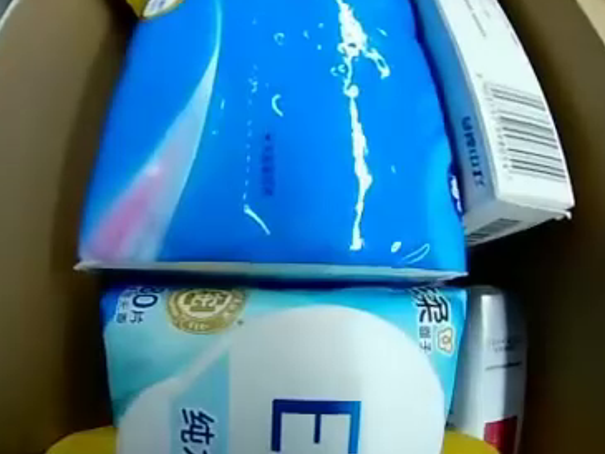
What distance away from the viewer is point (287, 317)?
0.070m

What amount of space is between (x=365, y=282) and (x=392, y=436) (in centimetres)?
3.7

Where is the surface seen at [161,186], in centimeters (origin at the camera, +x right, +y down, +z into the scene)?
(-3.4, -1.1, 8.1)

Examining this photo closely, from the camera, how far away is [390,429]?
6.1cm

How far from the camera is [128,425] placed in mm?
62

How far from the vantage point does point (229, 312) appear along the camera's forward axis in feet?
0.250

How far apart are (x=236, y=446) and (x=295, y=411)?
0.050 ft

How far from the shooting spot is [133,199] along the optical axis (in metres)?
0.080

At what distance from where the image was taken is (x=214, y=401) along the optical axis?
0.065 metres

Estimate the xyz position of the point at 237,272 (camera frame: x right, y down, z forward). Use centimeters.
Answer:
(-1.5, 1.0, 7.9)

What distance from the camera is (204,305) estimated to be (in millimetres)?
78

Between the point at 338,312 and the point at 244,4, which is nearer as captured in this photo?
the point at 338,312

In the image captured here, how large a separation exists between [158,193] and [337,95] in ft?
0.165

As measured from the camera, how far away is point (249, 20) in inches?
3.66

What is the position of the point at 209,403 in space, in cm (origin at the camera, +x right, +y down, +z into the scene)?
(-1.9, 3.7, 6.5)

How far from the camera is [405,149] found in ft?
0.267

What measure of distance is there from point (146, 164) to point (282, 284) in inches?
1.81

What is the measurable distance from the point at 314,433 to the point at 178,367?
34 millimetres
